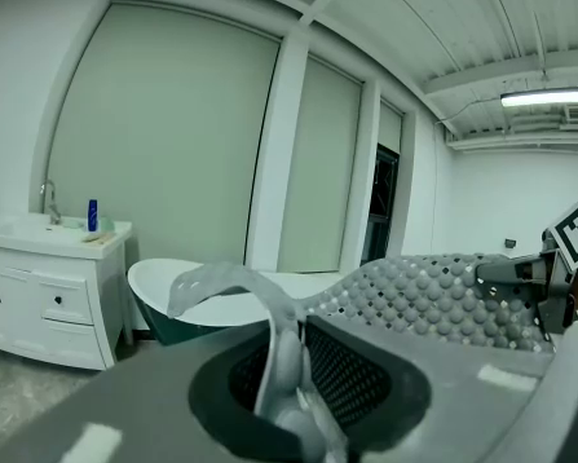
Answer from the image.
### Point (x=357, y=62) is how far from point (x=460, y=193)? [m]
About 2.01 metres.

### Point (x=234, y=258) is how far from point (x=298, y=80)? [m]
About 1.34 metres.

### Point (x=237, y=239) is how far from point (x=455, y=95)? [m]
About 2.50 metres.

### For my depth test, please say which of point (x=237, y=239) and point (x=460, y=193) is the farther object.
Point (x=460, y=193).

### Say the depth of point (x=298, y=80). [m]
About 1.17 metres.

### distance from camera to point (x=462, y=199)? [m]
About 1.93 metres.

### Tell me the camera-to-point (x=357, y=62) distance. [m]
About 1.27 metres.

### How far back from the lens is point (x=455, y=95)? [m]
About 1.32 metres.

